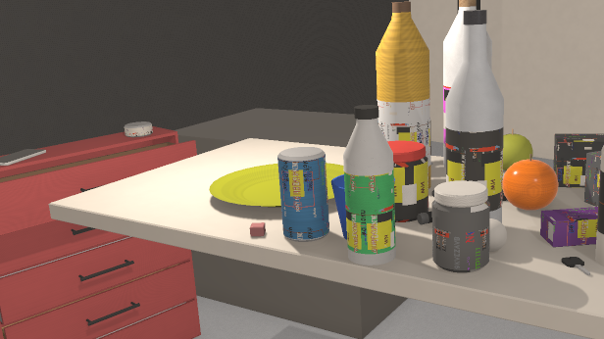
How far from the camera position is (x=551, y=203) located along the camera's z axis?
1.003m

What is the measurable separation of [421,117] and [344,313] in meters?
1.308

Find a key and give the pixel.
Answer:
(575,264)

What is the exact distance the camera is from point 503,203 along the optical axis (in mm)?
1019

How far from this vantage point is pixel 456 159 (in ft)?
2.828

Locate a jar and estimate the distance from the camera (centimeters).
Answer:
[461, 226], 76.2 centimeters

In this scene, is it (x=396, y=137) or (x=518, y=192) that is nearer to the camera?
(x=518, y=192)

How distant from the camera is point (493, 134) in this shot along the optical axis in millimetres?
842

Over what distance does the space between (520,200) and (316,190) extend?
306mm

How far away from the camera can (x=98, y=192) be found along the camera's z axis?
4.031 feet

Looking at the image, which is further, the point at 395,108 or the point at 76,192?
the point at 76,192

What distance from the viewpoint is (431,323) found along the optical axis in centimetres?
230.3

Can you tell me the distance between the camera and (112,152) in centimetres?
219.5

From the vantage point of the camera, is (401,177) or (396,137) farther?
(396,137)

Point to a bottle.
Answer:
(404, 81)

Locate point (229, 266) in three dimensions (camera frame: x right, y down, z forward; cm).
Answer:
(-27.0, 36.8, 251.4)

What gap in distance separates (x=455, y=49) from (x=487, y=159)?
37.0 cm

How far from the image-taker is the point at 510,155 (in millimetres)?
1153

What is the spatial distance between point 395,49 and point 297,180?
0.299m

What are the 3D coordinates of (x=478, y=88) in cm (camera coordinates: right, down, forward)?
(22.6, -10.3, 83.1)
